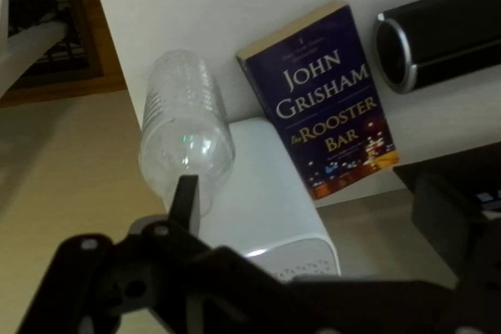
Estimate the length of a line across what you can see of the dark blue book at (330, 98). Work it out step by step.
Physical size ≈ 10.4 cm
Edge pixels: (275, 126), (372, 78)
Apparent size = √((372 - 275)² + (126 - 78)²) = 108 px
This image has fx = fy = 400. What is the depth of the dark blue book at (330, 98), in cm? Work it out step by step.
Depth = focal length · physical size / apparent size = 400 · 10.4 / 108 = 38.5 cm
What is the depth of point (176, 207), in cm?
13.0
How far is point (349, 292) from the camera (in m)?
0.092
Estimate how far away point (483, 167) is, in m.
0.409
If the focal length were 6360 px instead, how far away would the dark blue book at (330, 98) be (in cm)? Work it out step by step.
Depth = focal length · physical size / apparent size = 6360 · 10.4 / 108 = 612.4 cm
